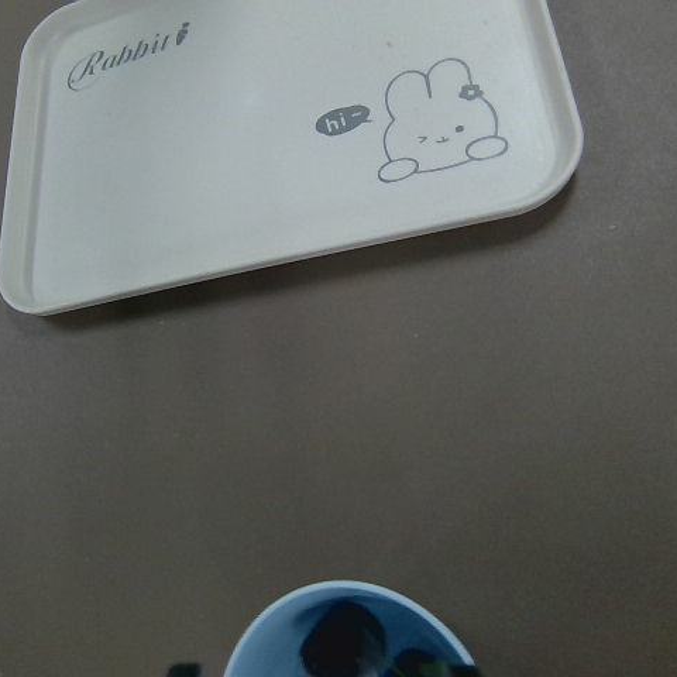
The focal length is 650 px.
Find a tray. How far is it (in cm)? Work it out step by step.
Location: (199, 140)
Endpoints: (9, 169), (559, 51)
Apparent span = √((559 - 9)² + (169 - 51)²) = 563 px
Real span ≈ 31.0 cm
Depth = focal length · real span / apparent span = 650 · 31.0 / 563 = 35.8 cm
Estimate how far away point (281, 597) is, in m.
0.269
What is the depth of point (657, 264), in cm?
26.0
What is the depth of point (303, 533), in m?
0.273
